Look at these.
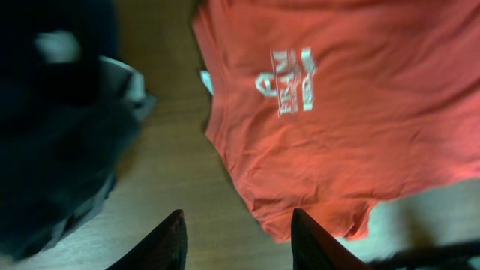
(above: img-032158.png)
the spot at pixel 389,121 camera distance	40.8 centimetres
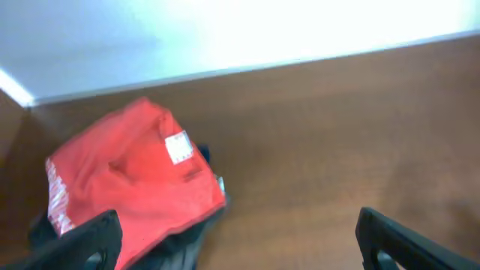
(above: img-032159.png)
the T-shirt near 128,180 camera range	32.6 centimetres
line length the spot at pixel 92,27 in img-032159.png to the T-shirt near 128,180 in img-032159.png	42.4 centimetres
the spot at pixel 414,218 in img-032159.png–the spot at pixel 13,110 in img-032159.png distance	97.2 centimetres
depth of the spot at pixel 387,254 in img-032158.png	46.9 centimetres
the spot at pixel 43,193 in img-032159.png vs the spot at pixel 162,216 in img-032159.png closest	the spot at pixel 162,216 in img-032159.png
